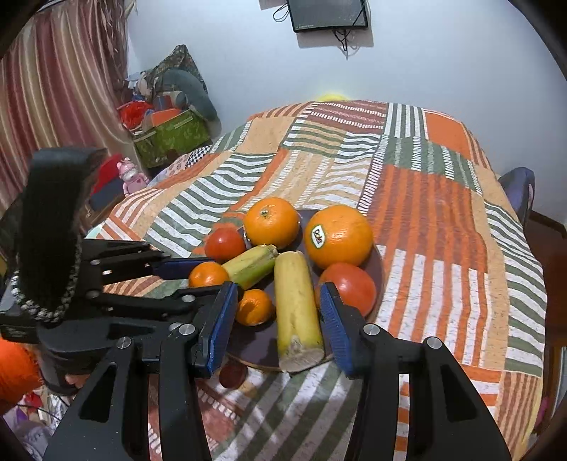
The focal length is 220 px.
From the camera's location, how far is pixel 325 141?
0.418 m

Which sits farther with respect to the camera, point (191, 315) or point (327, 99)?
point (327, 99)

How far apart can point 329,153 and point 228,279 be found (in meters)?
0.337

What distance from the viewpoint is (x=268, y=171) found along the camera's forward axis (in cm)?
40.5

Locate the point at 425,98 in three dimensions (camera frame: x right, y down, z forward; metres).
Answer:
(0.793, -0.728, 0.793)

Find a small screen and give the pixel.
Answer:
[327, 14]

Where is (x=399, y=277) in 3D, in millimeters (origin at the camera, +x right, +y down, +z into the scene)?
(124, 43, 193)

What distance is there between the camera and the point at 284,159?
414 millimetres

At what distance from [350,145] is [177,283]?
15.51 inches

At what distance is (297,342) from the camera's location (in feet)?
0.438

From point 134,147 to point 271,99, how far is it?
1106 millimetres

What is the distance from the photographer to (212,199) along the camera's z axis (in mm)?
397

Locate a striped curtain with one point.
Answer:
[53, 88]

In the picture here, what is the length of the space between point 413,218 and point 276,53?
4.211 feet

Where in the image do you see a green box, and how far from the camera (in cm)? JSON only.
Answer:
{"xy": [170, 136], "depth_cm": 124.8}

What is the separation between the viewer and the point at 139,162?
4.712 ft

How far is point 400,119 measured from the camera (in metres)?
0.416

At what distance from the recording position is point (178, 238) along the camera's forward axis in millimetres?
331

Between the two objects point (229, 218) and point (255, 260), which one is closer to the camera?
point (255, 260)

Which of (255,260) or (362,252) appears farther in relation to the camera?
(255,260)
